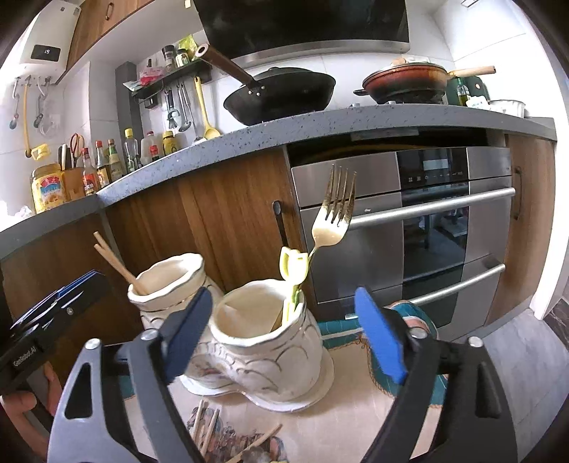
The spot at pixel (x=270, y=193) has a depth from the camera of 39 cm.
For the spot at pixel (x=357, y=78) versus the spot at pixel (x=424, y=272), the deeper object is the spot at pixel (x=357, y=78).
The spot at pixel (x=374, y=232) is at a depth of 40 cm.
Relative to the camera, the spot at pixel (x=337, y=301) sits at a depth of 46 cm.
